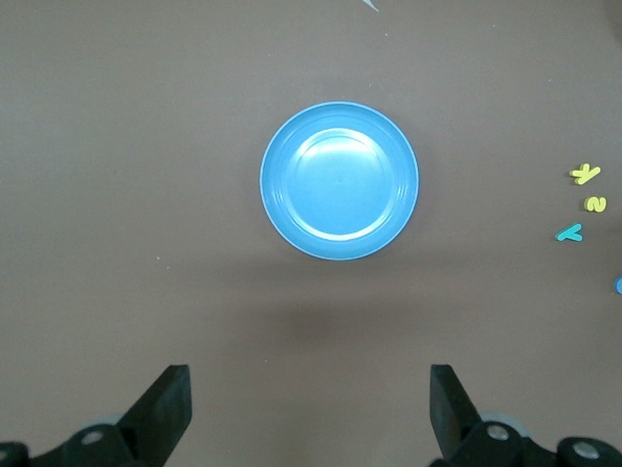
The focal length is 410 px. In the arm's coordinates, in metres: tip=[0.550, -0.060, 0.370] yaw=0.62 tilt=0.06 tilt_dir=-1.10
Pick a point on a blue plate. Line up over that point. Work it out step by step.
Blue plate: at (339, 168)
Going straight down, the gripper lands at: (331, 227)
Offset right in the picture: about 0.012 m
Offset up in the picture: about 0.076 m
Picture right, in the arm's axes = (cos(yaw), sin(yaw)) = (cos(0.62), sin(0.62)) = (0.814, 0.581)
Picture up, in the arm's axes = (-sin(yaw), cos(yaw)) = (-0.581, 0.814)
Move = offset right * picture right + offset up * picture up = 0.012 * (0.814, 0.581) + 0.076 * (-0.581, 0.814) = (-0.034, 0.069) m
Goal = tip + move = (0.550, -0.060) + (-0.034, 0.069) = (0.516, 0.009) m
Length of the move = sqrt((-0.034)^2 + 0.069^2) = 0.077 m
Lined up before moving (within 0.02 m)? 0.077 >= 0.02, so no
